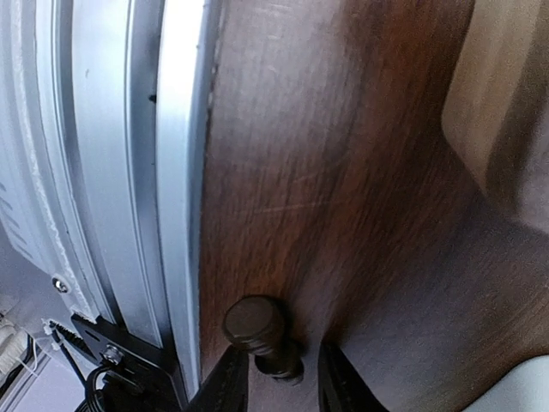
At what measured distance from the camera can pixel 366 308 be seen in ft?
0.245

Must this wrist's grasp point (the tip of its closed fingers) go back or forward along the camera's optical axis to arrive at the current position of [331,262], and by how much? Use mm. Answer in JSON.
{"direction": "back", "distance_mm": 23}

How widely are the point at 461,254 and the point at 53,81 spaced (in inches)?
4.52

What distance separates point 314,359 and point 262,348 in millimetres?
29

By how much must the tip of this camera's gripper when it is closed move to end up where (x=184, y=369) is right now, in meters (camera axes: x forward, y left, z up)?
(0.043, 0.053, -0.035)

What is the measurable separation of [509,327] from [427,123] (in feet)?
0.240

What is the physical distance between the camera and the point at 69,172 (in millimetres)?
76

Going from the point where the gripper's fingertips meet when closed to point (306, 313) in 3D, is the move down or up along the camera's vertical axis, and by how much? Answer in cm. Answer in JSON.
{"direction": "up", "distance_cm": 2.2}

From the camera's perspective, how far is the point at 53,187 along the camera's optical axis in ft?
0.267

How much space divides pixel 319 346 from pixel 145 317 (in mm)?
74

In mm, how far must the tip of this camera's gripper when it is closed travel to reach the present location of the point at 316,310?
29

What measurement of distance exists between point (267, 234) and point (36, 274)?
16.0cm

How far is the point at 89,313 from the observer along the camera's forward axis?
125 mm

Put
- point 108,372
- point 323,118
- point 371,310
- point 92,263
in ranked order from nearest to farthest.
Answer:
point 323,118 < point 371,310 < point 92,263 < point 108,372

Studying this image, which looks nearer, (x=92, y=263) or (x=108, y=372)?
(x=92, y=263)

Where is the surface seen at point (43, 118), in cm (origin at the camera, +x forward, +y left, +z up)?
(6.6, 7.2, 2.6)

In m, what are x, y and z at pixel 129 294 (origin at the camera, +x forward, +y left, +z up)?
(0.103, 0.060, -0.037)

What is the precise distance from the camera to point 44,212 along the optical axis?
91 millimetres

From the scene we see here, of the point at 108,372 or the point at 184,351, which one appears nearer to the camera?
the point at 184,351

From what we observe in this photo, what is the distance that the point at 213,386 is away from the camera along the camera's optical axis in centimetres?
6.6

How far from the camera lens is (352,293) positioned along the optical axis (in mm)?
73

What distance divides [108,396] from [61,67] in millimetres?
210

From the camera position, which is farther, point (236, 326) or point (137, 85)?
point (236, 326)

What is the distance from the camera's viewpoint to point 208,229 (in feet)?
0.240

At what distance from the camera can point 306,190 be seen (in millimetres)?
60

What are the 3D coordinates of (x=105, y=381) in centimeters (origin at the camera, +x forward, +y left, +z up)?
(16.0, 12.7, -13.0)

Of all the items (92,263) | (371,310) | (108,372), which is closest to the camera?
(371,310)
